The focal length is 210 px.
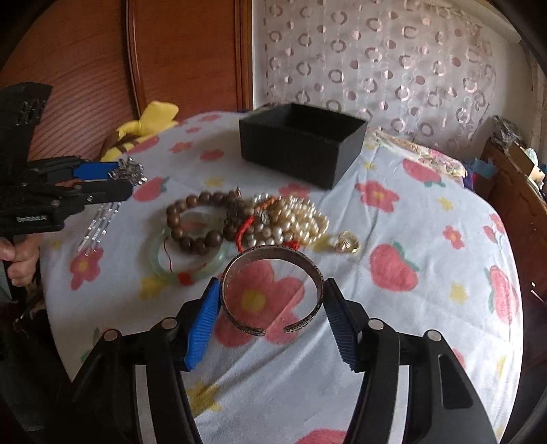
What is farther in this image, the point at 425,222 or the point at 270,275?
the point at 425,222

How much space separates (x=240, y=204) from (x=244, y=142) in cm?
10.2

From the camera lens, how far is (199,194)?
219mm

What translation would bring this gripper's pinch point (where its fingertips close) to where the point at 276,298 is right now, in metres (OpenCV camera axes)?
(0.002, 0.011, 0.011)

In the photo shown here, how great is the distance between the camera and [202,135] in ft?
1.11

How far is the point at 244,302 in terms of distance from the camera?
0.14 m

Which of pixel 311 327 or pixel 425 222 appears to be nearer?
pixel 311 327

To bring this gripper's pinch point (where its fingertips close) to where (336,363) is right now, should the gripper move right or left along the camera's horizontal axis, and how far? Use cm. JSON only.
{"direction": "right", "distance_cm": 3.9}

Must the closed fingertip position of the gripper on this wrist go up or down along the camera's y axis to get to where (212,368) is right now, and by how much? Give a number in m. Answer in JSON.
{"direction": "down", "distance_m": 0.049}

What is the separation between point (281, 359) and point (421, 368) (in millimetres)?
84

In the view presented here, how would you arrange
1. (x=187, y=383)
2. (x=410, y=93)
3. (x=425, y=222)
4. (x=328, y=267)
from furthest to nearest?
(x=410, y=93)
(x=425, y=222)
(x=328, y=267)
(x=187, y=383)

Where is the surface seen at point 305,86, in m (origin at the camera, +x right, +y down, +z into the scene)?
(0.324, -1.431, 1.724)

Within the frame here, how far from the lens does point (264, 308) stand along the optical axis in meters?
0.14

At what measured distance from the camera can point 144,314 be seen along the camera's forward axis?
127 mm

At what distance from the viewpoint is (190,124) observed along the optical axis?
0.39 metres

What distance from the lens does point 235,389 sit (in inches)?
3.84

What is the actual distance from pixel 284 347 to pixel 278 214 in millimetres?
97

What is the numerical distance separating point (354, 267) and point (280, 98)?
89.82 inches

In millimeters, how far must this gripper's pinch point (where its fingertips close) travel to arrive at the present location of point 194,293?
60

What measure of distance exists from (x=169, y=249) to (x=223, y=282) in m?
0.08

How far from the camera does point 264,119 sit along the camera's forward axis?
0.862 ft

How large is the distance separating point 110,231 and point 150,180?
94 mm

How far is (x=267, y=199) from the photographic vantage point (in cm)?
18.4

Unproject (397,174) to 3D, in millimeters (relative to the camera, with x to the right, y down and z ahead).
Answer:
(178, -79, 254)

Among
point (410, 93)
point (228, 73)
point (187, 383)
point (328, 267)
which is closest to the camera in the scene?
point (187, 383)

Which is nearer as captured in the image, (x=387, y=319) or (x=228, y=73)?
(x=387, y=319)

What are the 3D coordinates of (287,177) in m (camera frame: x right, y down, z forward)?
(0.017, -0.061, 0.239)
